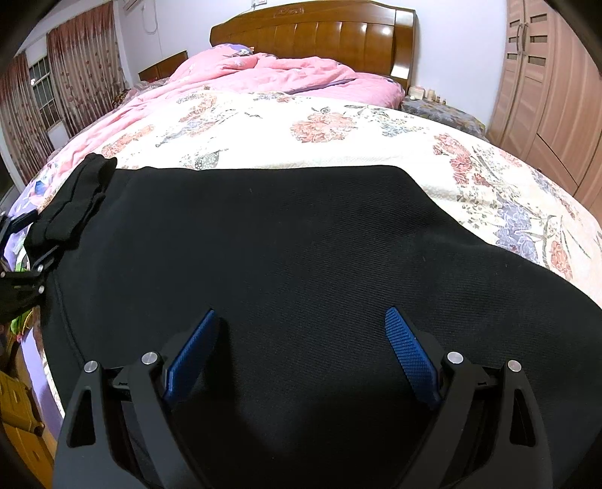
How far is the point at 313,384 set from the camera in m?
0.096

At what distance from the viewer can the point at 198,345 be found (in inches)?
3.29

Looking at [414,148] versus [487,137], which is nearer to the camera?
[414,148]

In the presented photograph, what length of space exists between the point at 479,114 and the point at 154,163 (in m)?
1.832

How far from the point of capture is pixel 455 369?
0.193ft

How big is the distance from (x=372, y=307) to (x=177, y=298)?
0.377 feet

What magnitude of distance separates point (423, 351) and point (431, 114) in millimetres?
1375

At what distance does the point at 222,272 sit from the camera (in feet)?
0.444

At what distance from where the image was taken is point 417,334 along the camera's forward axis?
83 mm

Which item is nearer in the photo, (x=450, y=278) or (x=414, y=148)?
(x=450, y=278)

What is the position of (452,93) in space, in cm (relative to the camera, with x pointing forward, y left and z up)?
(106.9, -102.7, 106.7)

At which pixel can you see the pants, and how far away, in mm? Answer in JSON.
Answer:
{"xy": [286, 245], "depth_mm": 142}

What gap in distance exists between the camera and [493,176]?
204 millimetres

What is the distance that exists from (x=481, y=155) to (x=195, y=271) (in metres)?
0.364

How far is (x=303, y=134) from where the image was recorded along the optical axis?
269 mm

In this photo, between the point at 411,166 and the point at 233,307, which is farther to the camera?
the point at 411,166

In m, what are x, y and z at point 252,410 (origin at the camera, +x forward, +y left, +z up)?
(0.089, 0.024, -0.076)

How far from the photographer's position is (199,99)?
1.568 feet
